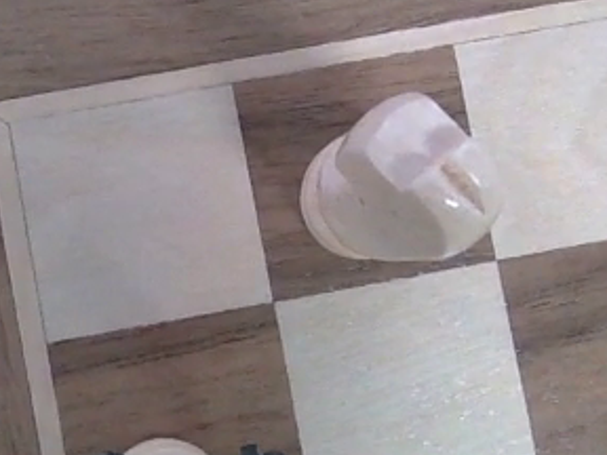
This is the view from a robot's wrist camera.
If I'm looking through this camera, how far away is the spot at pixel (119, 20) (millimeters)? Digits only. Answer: 109
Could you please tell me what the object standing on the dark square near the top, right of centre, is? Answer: A cream chess knight
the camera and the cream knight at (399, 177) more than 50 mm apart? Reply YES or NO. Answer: YES.
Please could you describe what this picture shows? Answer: The picture shows a close-up view from above of the corner of a wooden chessboard, with a cream knight on a dark square and the top of another pale object just visible at the bottom edge.
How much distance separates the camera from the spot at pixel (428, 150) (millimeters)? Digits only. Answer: 77
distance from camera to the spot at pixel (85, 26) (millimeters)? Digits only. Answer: 108
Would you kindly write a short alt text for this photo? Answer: A pale chess piece on a dark square at the edge of a wooden board, seen from above.
